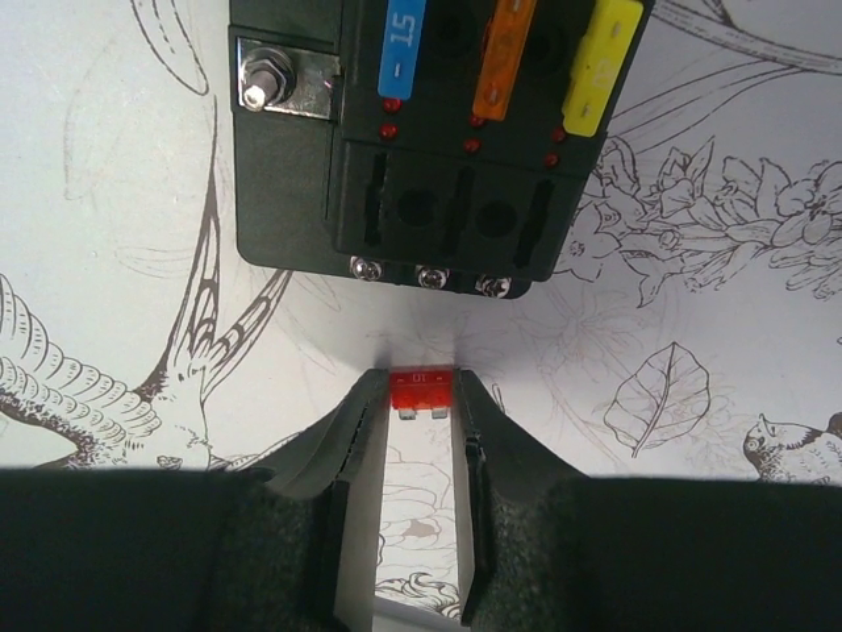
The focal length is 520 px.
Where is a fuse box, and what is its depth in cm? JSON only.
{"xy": [419, 138], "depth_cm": 9.0}
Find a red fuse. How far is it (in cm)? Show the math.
Pixel: (419, 389)
Edge pixels: (421, 369), (421, 410)
Size in pixels = 410 − 369 = 41 px
Actual size ≈ 1.2 cm
Distance from the camera = focal length × actual size / size in pixels = 520 × 1.2 / 41 = 15.2 cm
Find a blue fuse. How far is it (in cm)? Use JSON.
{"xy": [404, 32], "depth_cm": 7.2}
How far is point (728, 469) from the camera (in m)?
0.185
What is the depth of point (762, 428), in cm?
17.2
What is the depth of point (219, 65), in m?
0.101
